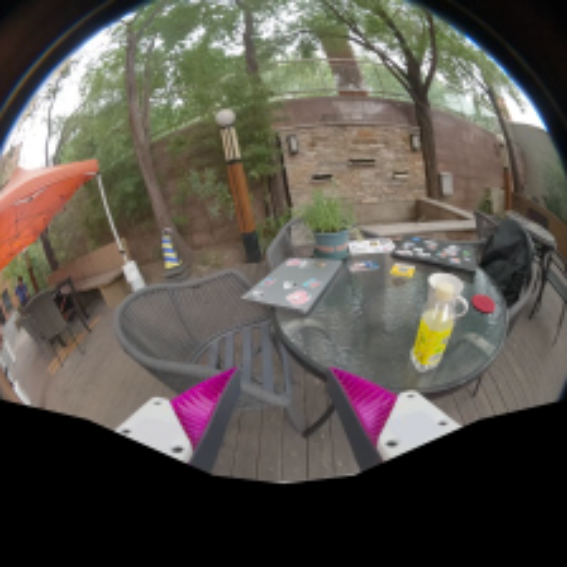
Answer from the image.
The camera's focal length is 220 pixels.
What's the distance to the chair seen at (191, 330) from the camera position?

Roughly 106.5 centimetres.

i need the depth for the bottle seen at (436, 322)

Roughly 30.9 centimetres.

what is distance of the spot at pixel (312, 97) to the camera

Roughly 248.4 centimetres.

